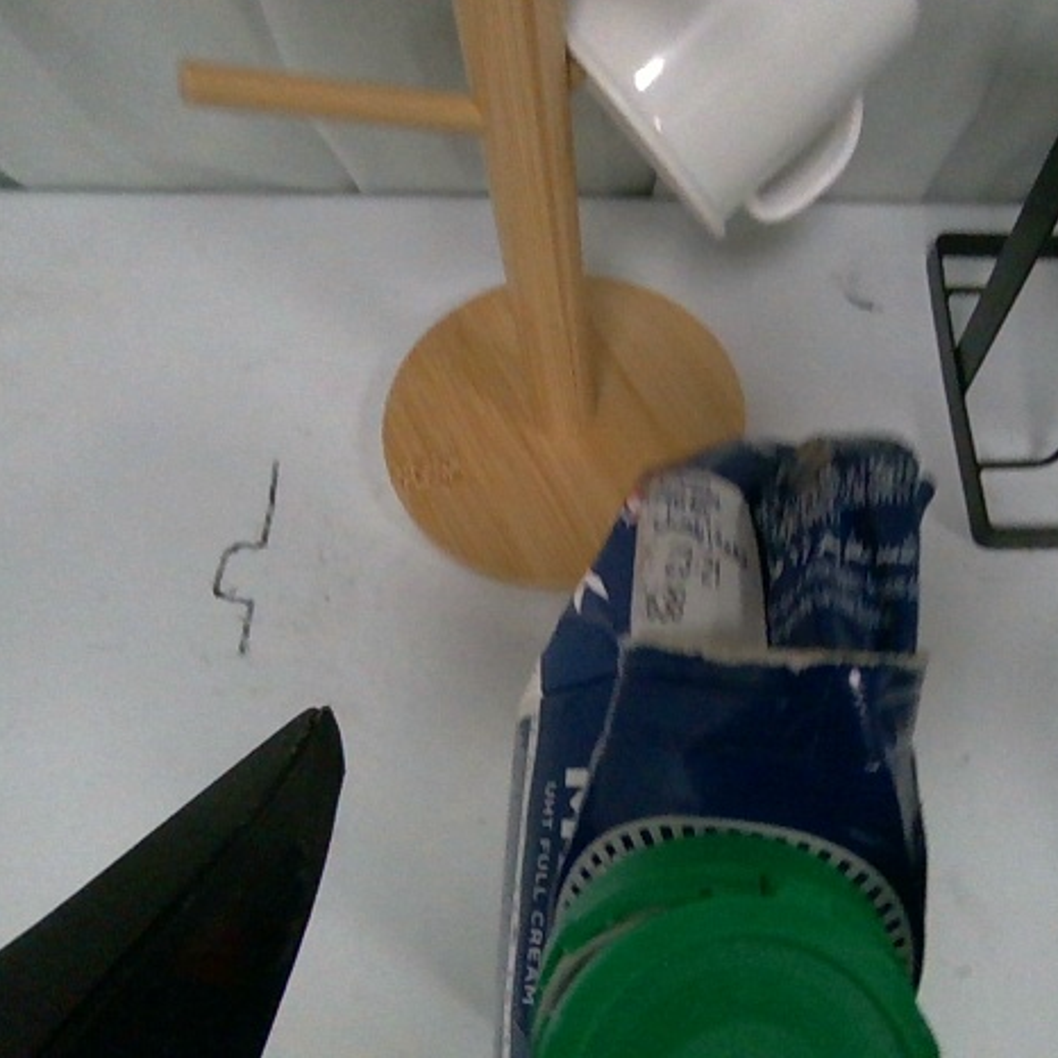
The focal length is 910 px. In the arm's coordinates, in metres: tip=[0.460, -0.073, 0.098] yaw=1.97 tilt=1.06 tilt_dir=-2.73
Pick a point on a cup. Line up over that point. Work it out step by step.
Cup: pixel (736, 71)
Where the gripper would land: (692, 718)
Gap right in the picture ≈ 0.014 m
Gap up in the picture ≈ 0.147 m
Picture right, in the arm's axes = (cos(yaw), sin(yaw)) = (cos(1.97), sin(1.97)) = (-0.389, 0.921)
Picture up, in the arm's axes = (-sin(yaw), cos(yaw)) = (-0.921, -0.389)
Move = gap right × picture right + gap up × picture up = 0.014 × (-0.389, 0.921) + 0.147 × (-0.921, -0.389) = (-0.141, -0.044) m
Target = tip + move = (0.460, -0.073) + (-0.141, -0.044) = (0.319, -0.117) m
Length of the move = √((-0.141)² + (-0.044)²) = 0.148 m
Lined up already (within 0.02 m)? 0.148 ≥ 0.02, so no
